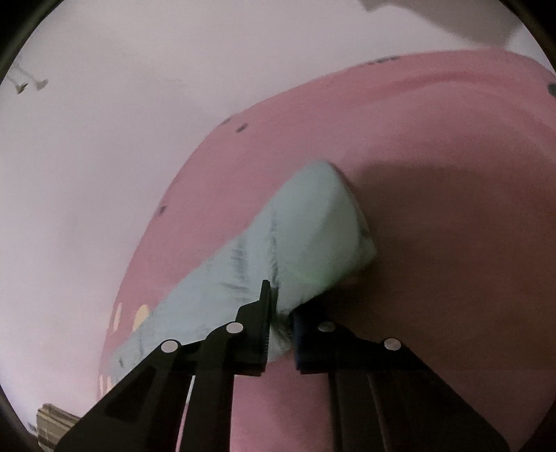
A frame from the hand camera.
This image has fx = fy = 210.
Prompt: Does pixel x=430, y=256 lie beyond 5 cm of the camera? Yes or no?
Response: yes

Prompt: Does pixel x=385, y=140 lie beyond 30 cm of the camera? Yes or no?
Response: no

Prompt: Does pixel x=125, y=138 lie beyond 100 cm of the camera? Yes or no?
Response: no

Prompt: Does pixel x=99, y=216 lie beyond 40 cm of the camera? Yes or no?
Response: yes

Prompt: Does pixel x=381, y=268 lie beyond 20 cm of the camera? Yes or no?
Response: no

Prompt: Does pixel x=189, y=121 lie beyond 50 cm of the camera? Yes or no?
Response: yes

